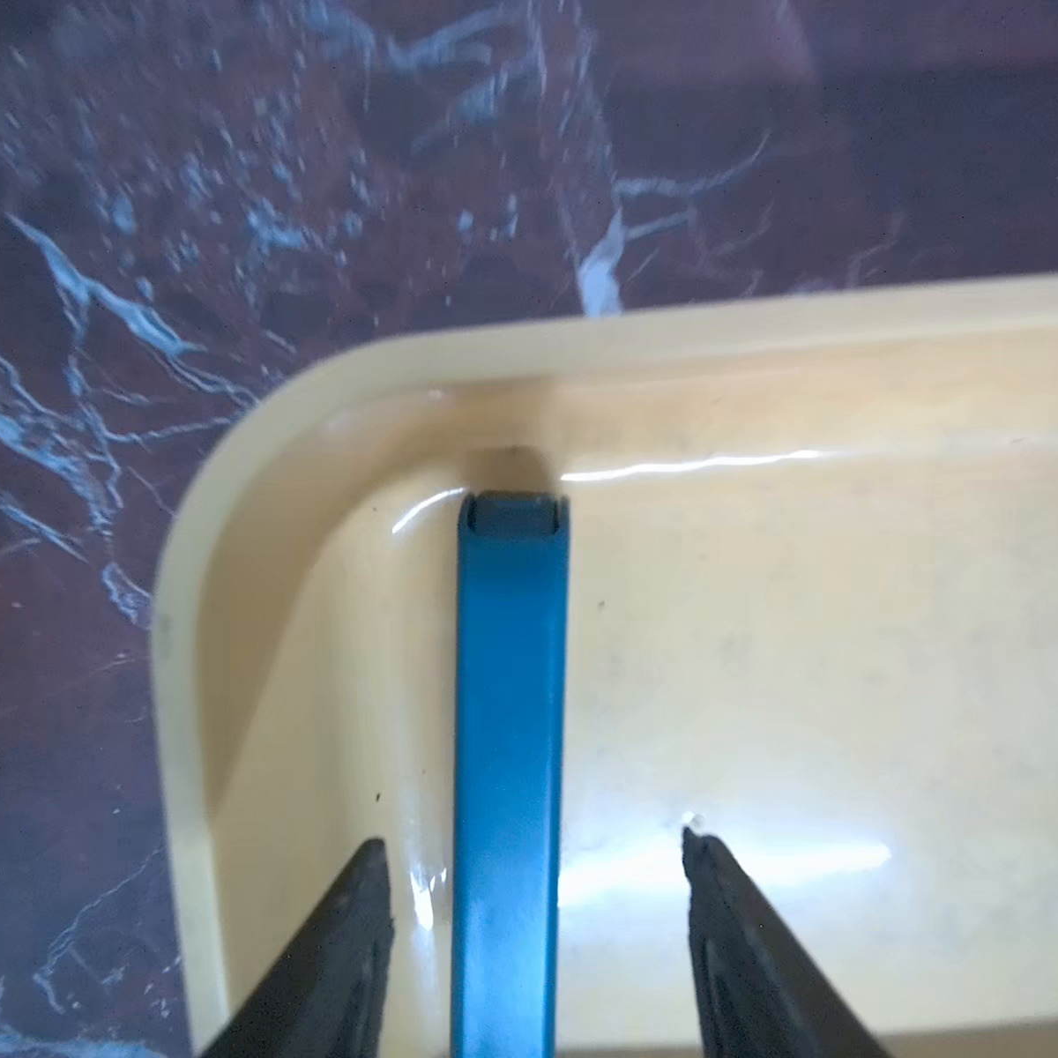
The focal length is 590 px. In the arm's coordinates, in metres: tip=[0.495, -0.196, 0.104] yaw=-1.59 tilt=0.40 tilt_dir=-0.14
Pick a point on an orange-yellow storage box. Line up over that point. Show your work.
Orange-yellow storage box: pixel (189, 567)
Spot straight below the gripper: (529, 738)
Gap right in the image ≈ -0.058 m
Gap up in the image ≈ 0.044 m
Image right, in the arm's axes = (cos(yaw), sin(yaw)) = (cos(-1.59), sin(-1.59)) = (-0.019, -1.000)
Image up, in the arm's axes = (-sin(yaw), cos(yaw)) = (1.000, -0.019)
Move = gap right × image right + gap up × image up = -0.058 × (-0.019, -1.000) + 0.044 × (1.000, -0.019) = (0.045, 0.057) m
Target = tip + move = (0.495, -0.196) + (0.045, 0.057) = (0.540, -0.139) m
Length of the move = √(0.045² + 0.057²) = 0.073 m
Lined up to begin with (within 0.02 m)? 0.073 ≥ 0.02, so no
